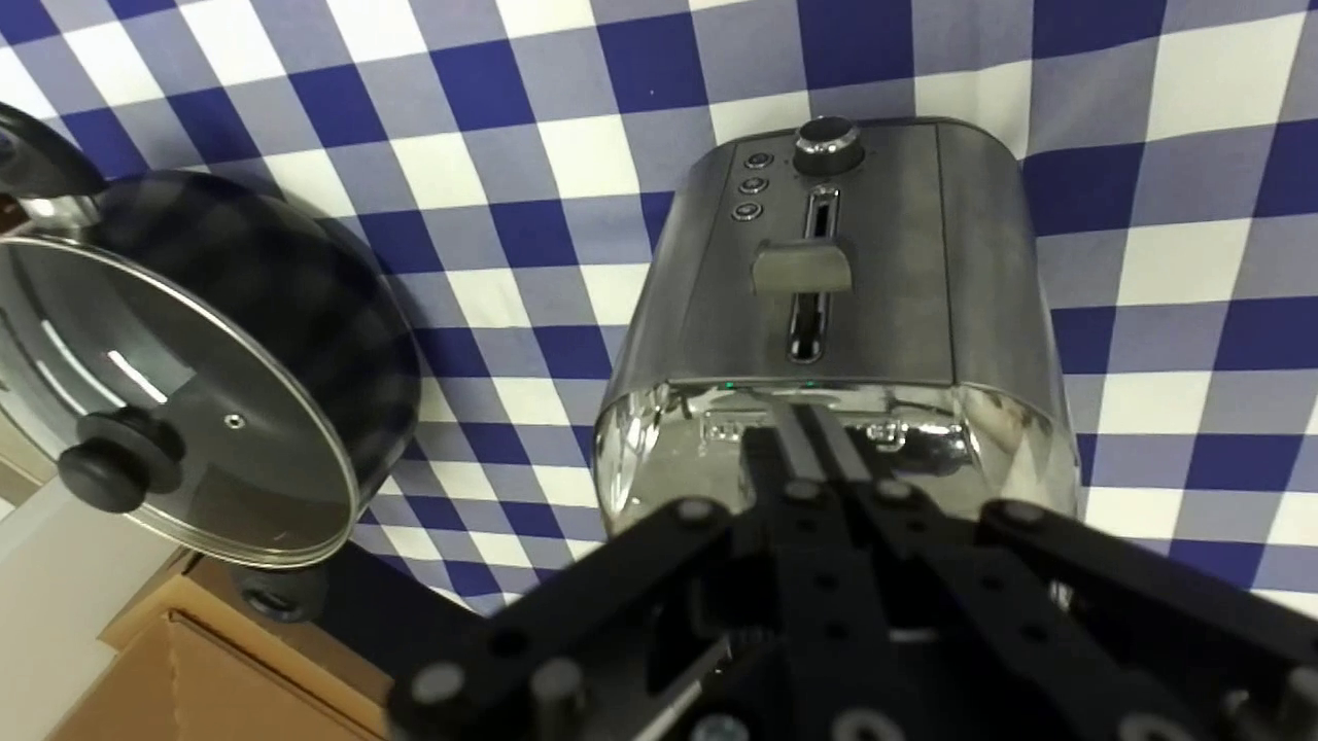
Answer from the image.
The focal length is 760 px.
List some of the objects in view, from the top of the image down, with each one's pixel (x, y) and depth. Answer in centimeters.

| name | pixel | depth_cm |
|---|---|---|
| silver toaster | [883, 276] | 24.1 |
| black cooking pot | [199, 360] | 42.4 |
| glass pot lid | [154, 409] | 43.0 |
| cardboard box | [202, 591] | 79.4 |
| cardboard box | [175, 680] | 85.3 |

